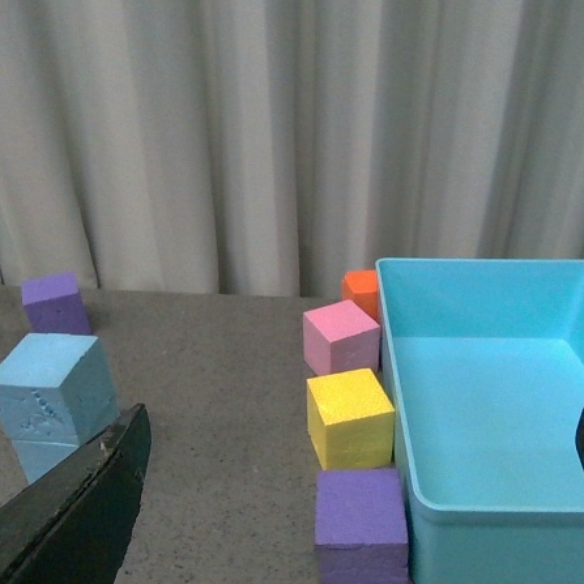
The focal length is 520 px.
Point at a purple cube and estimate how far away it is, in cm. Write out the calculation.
Position in the image: (359, 511)
Edges: (315, 534), (406, 532)
Size in pixels = √((406 - 315)² + (534 - 532)²) = 91 px
True size ≈ 5.7 cm
Depth = focal length · true size / size in pixels = 520 · 5.7 / 91 = 32.6 cm
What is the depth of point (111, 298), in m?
0.691
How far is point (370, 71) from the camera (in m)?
0.565
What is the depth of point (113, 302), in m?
0.681
